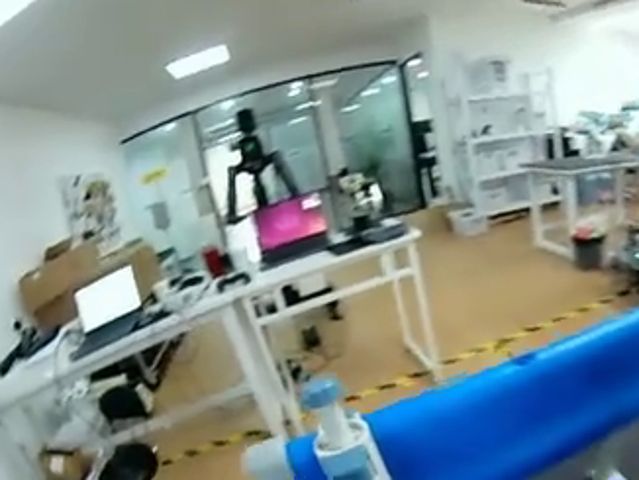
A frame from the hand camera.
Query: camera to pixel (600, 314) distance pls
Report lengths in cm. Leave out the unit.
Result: 193.8
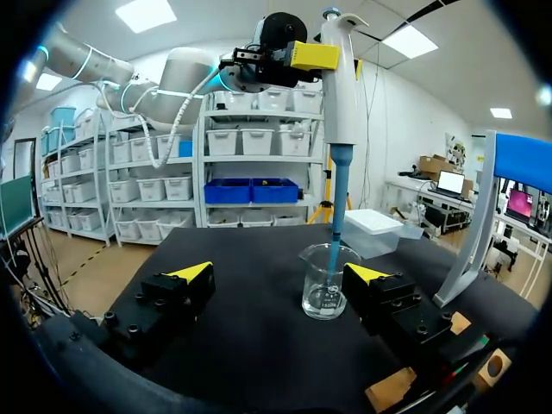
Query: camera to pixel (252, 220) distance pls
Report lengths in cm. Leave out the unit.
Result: 189.9
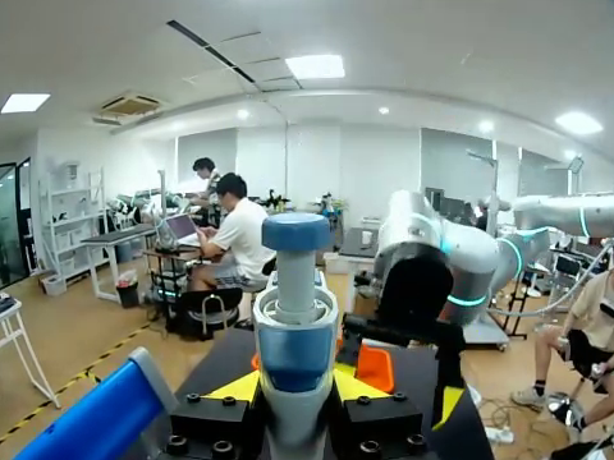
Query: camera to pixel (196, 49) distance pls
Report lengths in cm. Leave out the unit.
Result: 208.3
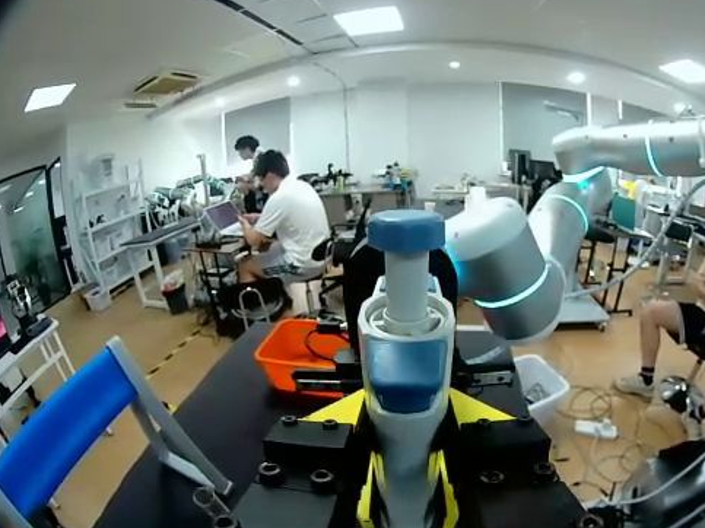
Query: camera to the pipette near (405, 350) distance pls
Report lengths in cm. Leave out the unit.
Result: 7.6
